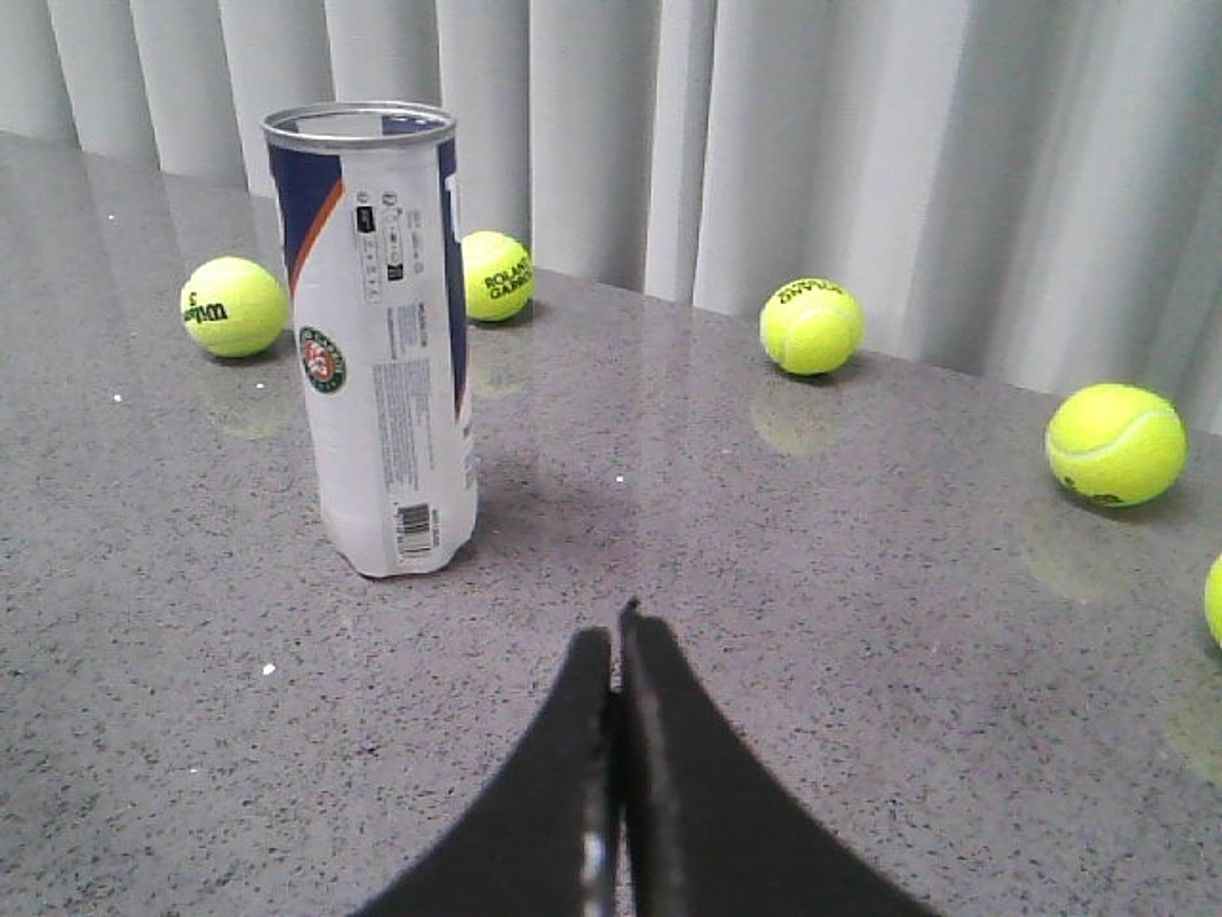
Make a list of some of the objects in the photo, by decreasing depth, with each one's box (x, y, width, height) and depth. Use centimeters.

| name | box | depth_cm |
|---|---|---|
| yellow tennis ball | [462, 231, 73, 90] | 69.1 |
| yellow tennis ball | [179, 256, 109, 101] | 62.4 |
| yellow tennis ball | [760, 279, 103, 97] | 61.8 |
| yellow tennis ball | [1044, 384, 144, 122] | 50.1 |
| yellow tennis ball | [1203, 556, 19, 90] | 41.9 |
| tennis ball can | [263, 101, 214, 476] | 35.2 |

